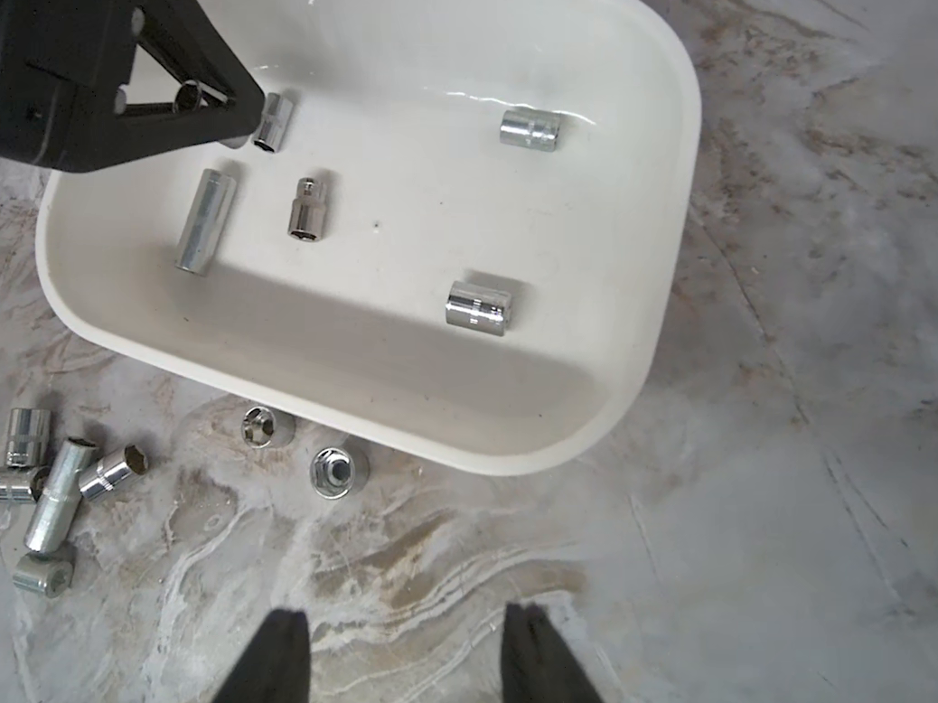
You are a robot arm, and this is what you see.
The distance separating the short socket at (308, 195) from the fingertips is 8.4 inches.
